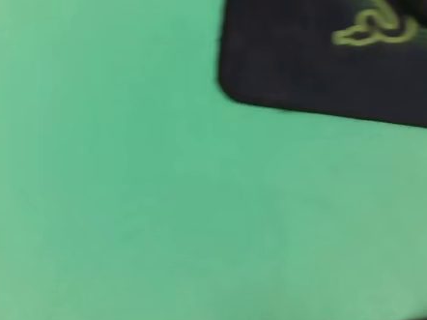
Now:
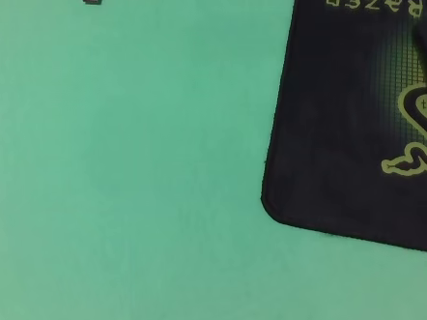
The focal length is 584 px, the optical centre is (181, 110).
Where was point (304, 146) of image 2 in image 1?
[257, 21]
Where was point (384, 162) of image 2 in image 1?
[336, 33]
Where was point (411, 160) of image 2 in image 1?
[364, 29]
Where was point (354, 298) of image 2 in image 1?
[308, 170]
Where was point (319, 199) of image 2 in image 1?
[273, 76]
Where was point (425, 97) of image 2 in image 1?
out of view
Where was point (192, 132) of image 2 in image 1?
[138, 13]
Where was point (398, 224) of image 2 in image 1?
[351, 96]
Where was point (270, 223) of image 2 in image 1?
[225, 104]
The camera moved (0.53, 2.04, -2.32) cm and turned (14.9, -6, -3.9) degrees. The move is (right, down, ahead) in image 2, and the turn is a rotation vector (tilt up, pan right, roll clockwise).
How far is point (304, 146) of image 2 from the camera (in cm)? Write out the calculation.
In image 1: (257, 21)
Lens distortion: small
Corrected for the turn = (257, 21) rotated by (-14.9, 6, 3.9) degrees = (321, 181)
Shift in y = 181 − 146 = 35 px
Pixels from centre = 181 − 110 = 71 px
Depth = (focal length × move down − pixels from centre × move ahead) ÷ shift = (584 × 2.04 − 71 × (-2.32)) ÷ 35 = (1191.36 − (-164.72)) ÷ 35 = 1356.08 ÷ 35 = 38.7 cm
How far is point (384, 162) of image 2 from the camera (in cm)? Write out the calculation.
In image 1: (336, 33)
Lens distortion: small
Corrected for the turn = (336, 33) rotated by (-14.9, 6, 3.9) degrees = (404, 199)
Shift in y = 199 − 162 = 37 px
Pixels from centre = 199 − 110 = 89 px
Depth = (focal length × move down − pixels from centre × move ahead) ÷ shift = (584 × 2.04 − 89 × (-2.32)) ÷ 37 = (1191.36 − (-206.48)) ÷ 37 = 1397.84 ÷ 37 = 37.8 cm
